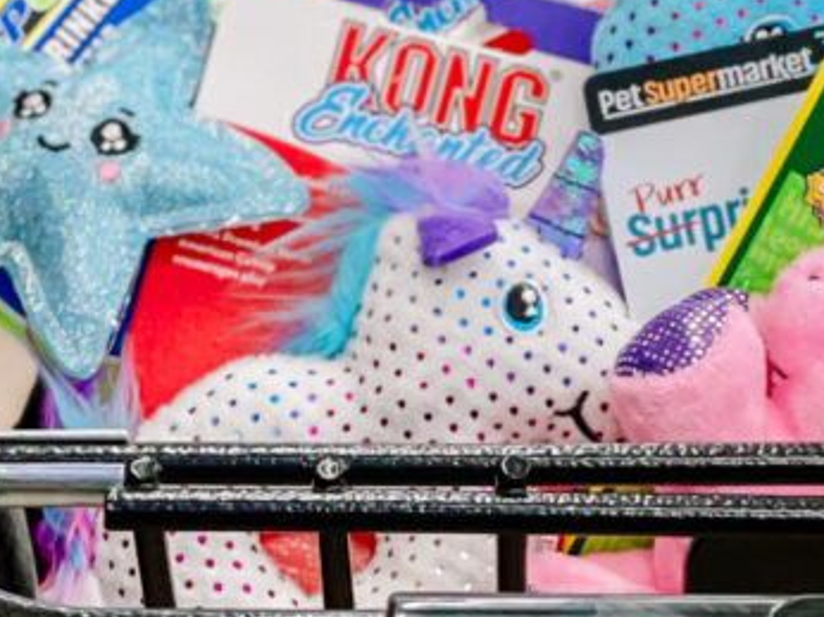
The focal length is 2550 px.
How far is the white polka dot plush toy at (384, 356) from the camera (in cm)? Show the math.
Edges: (536, 218), (192, 606)
Real size ≈ 13.7 cm
Apparent size = √((536 − 192)² + (606 − 218)²) = 519 px
Distance from the camera = focal length × real size / apparent size = 2550 × 13.7 / 519 = 67.3 cm
